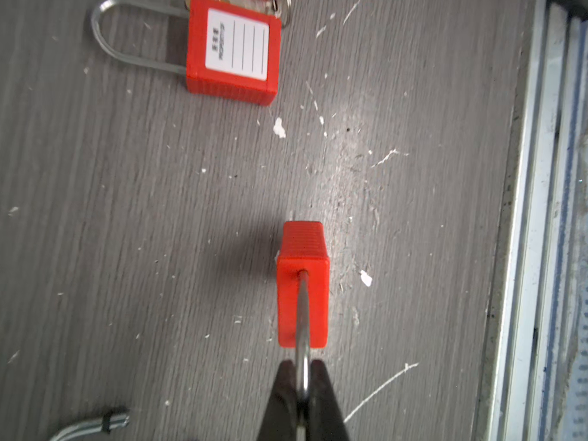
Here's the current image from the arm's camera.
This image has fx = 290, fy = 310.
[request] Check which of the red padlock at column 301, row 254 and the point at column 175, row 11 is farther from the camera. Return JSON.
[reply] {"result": "point at column 175, row 11"}
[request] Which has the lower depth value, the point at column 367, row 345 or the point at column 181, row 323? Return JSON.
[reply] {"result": "point at column 181, row 323"}
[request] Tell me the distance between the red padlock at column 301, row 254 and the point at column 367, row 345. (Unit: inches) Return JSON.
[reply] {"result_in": 4.5}
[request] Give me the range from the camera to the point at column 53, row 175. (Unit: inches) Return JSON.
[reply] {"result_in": 5.4}
